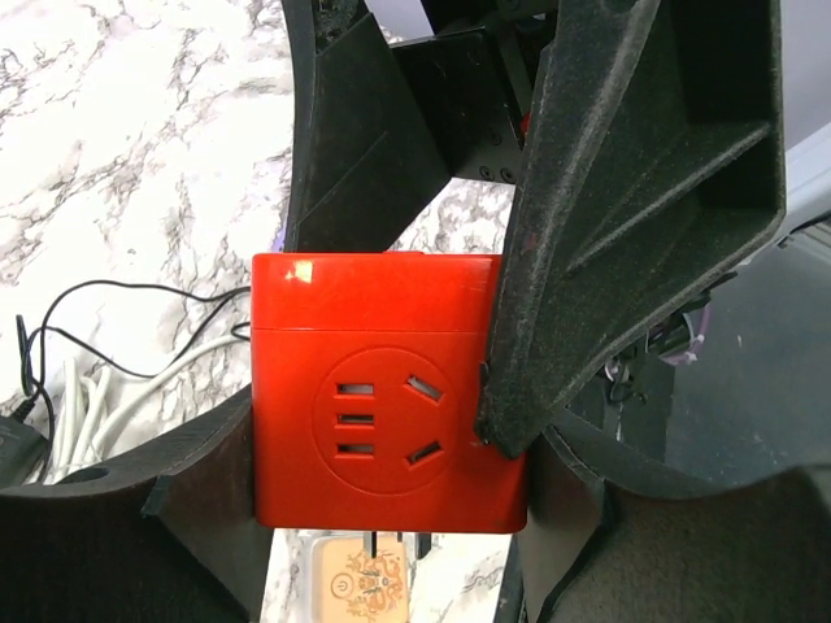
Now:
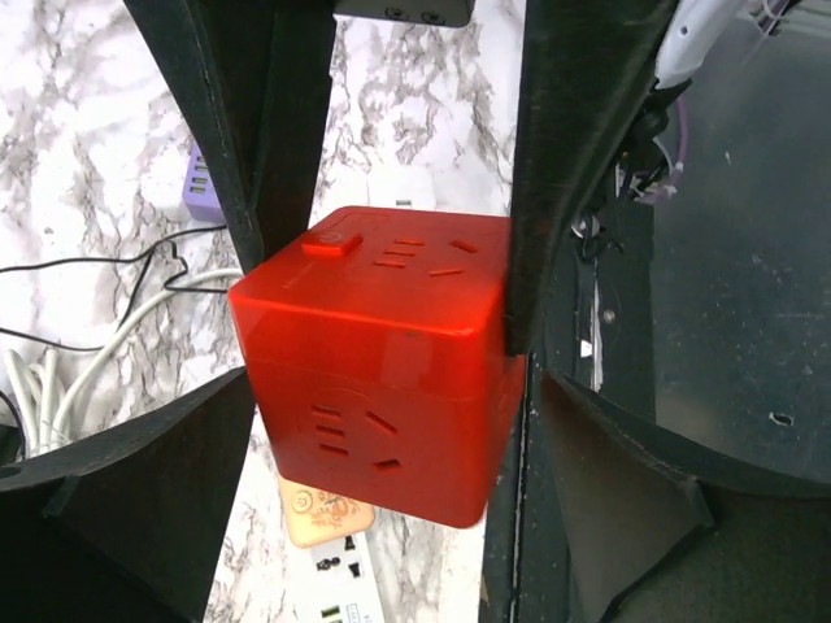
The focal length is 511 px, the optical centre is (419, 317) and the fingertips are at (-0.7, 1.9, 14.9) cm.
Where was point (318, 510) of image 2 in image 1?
[356, 599]
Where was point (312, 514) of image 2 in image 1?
[349, 601]
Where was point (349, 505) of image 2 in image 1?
[387, 599]
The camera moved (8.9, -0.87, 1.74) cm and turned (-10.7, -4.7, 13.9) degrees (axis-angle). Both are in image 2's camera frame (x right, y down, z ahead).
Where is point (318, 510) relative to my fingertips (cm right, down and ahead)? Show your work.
Same point in image 1: (356, 599)
Lens distortion: small
Corrected for the turn = (356, 599) rotated by (10.7, 4.7, -13.9) degrees = (454, 487)
Parallax in x = 454 − 318 = 136 px
Pixels from centre = 454 − 419 = 35 px
Depth = (focal length × move right − pixels from centre × move ahead) ÷ parallax = (511 × 8.9 − 35 × 1.74) ÷ 136 = (4547.9 − 60.9) ÷ 136 = 4487 ÷ 136 = 33.0 cm
Right of the camera ≈ -6.6 cm
Down from the camera ≈ 12.6 cm
Offset = (right, down, depth) − fingertips = (-6.6, 12.6, 33.0) − (-0.7, 1.9, 14.9) = (-5.9, 10.7, 18.1) cm
Is that point where the fingertips would close? no
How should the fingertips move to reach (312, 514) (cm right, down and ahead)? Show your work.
Same point in image 1: (349, 601)
Lens distortion: small
Corrected for the turn = (349, 601) rotated by (10.7, 4.7, -13.9) degrees = (448, 490)
Parallax in x = 448 − 312 = 136 px
Pixels from centre = 448 − 419 = 29 px
Depth = (focal length × move right − pixels from centre × move ahead) ÷ parallax = (511 × 8.9 − 29 × 1.74) ÷ 136 = (4547.9 − 50.46) ÷ 136 = 4497.44 ÷ 136 = 33.1 cm
Right of the camera ≈ -7.0 cm
Down from the camera ≈ 12.9 cm
Offset = (right, down, depth) − fingertips = (-7.0, 12.9, 33.1) − (-0.7, 1.9, 14.9) = (-6.3, 11.0, 18.2) cm
Is that point where the fingertips would close? no
